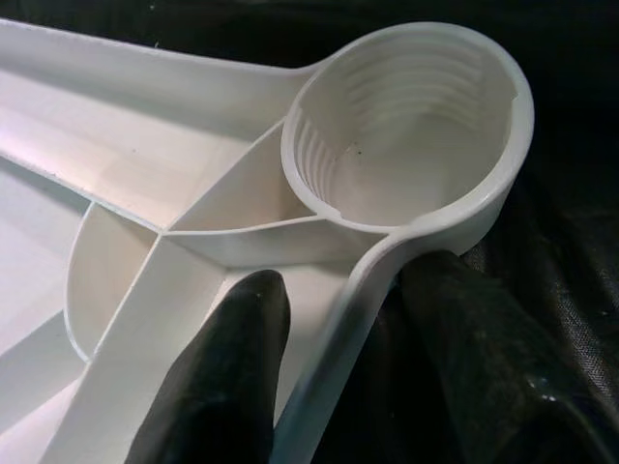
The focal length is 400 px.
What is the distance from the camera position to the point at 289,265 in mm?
128

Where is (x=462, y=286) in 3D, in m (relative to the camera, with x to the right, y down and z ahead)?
(0.027, 0.010, 0.071)

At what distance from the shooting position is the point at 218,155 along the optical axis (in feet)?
0.577

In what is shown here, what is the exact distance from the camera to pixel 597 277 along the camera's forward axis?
98 mm

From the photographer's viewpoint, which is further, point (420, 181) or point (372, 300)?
point (420, 181)

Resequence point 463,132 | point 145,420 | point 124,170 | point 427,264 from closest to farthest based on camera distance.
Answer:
point 145,420, point 427,264, point 463,132, point 124,170

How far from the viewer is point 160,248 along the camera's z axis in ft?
0.452

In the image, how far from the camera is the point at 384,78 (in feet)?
0.395

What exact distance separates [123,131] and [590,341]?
0.208 m

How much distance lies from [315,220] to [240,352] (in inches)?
1.76

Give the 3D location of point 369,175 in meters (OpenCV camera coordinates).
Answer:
(0.019, -0.019, 0.135)

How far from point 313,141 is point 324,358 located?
6.5 cm

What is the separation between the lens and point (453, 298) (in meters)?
0.070

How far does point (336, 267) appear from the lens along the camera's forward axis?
0.396 ft

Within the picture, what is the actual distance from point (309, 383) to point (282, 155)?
6.1 centimetres

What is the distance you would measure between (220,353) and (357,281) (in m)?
0.032

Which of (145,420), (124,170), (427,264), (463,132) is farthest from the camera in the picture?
(124,170)

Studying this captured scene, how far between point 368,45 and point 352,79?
0.011 metres

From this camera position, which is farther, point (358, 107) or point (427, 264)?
point (358, 107)

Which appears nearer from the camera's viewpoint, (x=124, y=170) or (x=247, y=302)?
(x=247, y=302)

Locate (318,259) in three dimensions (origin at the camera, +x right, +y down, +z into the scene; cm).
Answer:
(0.1, 0.9, 12.2)

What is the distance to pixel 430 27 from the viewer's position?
4.14 inches

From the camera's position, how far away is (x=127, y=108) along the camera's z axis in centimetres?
20.4
